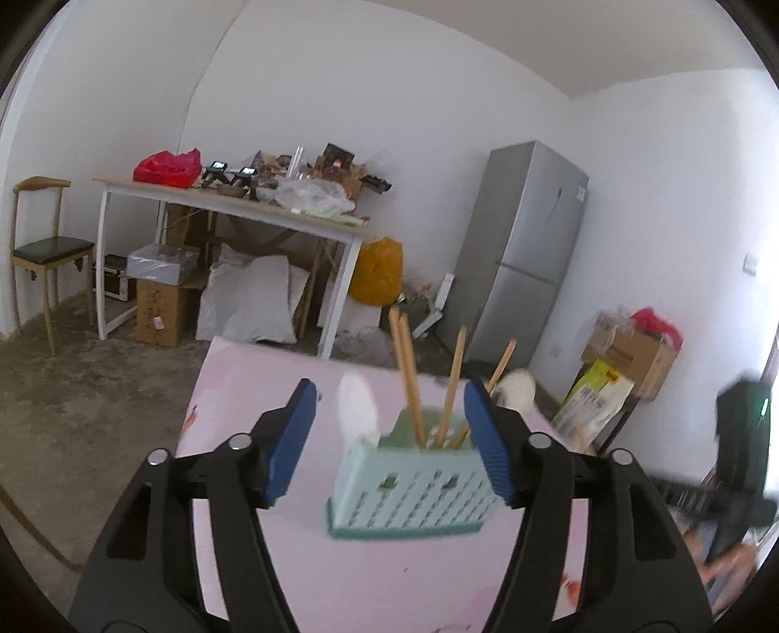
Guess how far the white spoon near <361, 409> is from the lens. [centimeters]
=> It's roughly 20.7 cm from the lens.
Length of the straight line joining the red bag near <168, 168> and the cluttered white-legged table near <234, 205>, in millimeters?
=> Roughly 410 mm in a straight line.
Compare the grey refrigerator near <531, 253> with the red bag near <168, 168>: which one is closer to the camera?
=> The red bag.
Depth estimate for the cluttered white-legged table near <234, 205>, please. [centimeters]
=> Looks like 83.5 cm.
